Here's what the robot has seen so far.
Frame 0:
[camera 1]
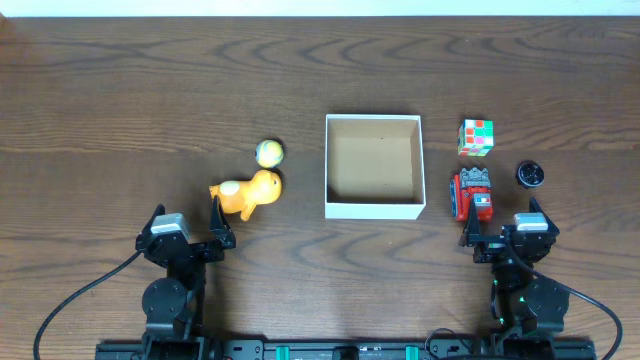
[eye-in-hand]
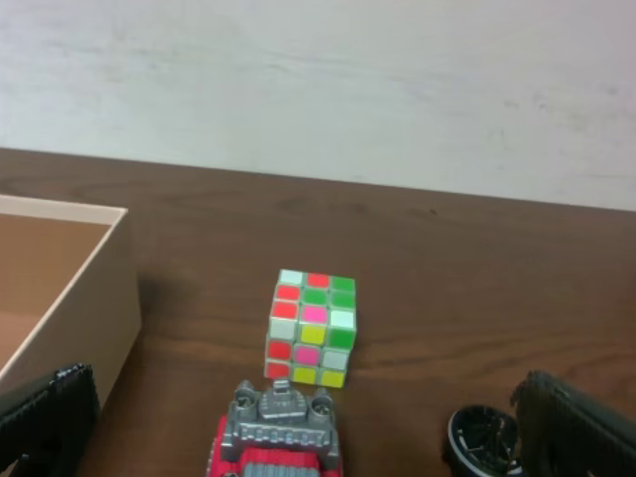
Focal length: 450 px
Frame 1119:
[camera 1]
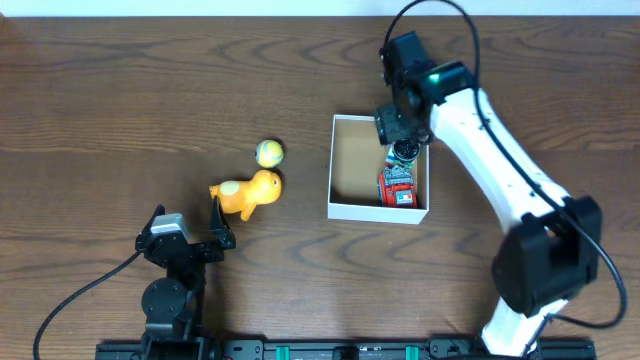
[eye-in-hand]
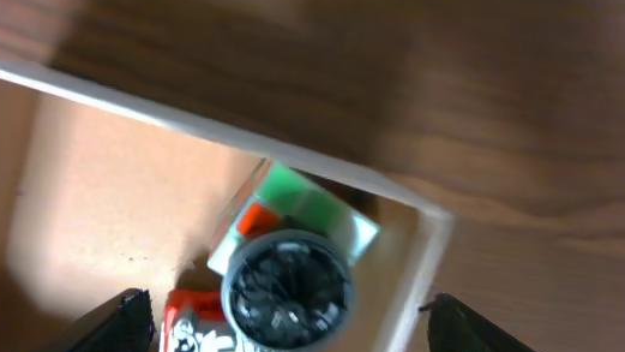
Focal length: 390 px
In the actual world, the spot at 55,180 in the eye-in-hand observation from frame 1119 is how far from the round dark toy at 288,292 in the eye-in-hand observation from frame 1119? around 15.1 centimeters
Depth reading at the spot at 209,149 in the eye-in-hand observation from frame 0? around 59.1 centimeters
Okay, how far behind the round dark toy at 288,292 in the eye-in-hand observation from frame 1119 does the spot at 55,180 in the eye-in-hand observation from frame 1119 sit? around 5.7 centimeters
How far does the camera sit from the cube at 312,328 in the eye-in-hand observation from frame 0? around 28.4 centimeters
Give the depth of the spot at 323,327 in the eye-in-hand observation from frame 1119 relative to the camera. around 15.2 centimeters
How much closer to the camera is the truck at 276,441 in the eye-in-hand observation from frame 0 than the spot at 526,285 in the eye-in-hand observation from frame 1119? 6.3 centimeters
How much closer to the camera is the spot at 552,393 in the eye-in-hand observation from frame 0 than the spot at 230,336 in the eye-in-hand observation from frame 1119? 9.3 centimeters
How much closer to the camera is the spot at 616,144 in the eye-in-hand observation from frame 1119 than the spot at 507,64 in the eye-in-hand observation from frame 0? 28.4 centimeters
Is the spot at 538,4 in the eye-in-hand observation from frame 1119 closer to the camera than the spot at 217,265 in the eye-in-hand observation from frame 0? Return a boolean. true
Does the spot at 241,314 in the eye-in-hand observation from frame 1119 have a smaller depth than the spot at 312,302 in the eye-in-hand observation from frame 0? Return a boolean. true
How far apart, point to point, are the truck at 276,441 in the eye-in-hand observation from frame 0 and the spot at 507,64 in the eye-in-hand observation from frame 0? around 51.5 centimeters
